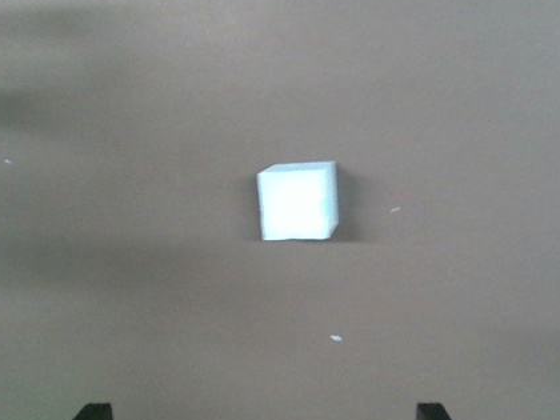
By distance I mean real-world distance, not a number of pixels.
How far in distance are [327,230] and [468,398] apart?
0.790 ft

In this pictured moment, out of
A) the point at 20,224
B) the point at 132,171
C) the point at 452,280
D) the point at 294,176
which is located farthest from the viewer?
the point at 20,224

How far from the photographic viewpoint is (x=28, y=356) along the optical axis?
2.052 ft

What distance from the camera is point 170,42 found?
1.673 ft

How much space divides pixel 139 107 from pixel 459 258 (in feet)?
1.149

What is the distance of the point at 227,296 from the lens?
55.1 cm

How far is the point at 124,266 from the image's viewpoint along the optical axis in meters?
0.571

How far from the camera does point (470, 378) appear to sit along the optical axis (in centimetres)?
51.1

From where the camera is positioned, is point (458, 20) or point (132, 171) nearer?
point (458, 20)

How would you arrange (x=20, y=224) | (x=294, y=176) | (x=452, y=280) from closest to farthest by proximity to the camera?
(x=294, y=176) < (x=452, y=280) < (x=20, y=224)

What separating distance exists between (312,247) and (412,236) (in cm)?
9.9

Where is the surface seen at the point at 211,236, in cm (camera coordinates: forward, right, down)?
(54.1, -7.2, 2.8)

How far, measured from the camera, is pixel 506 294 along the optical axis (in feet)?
1.598

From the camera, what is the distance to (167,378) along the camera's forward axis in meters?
0.588

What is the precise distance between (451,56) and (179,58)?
25.4cm

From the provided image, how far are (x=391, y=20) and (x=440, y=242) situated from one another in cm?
20.8

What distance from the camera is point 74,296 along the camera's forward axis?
59.3 centimetres

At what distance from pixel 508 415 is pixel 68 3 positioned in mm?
607

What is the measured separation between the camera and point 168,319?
0.572 metres

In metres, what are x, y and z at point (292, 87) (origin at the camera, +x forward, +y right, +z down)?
(0.493, 0.012, -0.115)

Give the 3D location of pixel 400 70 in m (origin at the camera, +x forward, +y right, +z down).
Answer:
(0.469, 0.109, -0.126)

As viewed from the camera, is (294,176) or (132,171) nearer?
(294,176)

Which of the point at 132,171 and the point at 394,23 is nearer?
the point at 394,23
